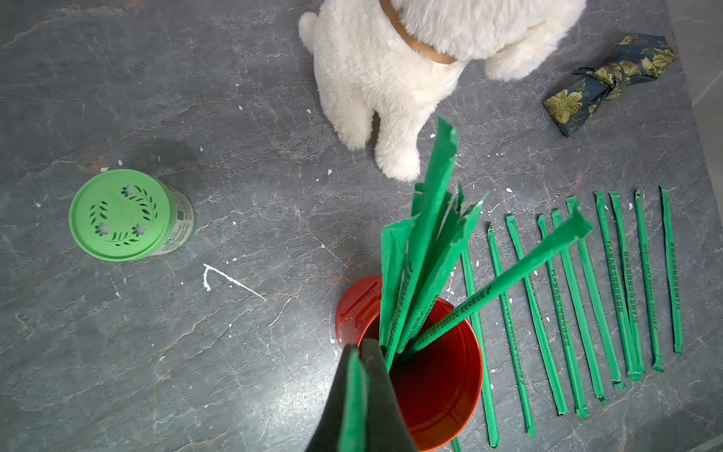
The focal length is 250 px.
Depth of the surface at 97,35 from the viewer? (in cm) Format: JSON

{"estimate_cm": 25.0}

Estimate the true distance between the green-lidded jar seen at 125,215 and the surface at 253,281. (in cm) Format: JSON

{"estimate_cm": 11.4}

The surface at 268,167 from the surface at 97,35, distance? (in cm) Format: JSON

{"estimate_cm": 20.3}

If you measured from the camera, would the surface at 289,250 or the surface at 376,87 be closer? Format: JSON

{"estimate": "surface at 376,87"}

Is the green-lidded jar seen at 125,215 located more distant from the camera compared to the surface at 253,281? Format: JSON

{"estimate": false}

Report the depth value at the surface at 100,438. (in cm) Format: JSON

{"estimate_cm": 21.9}

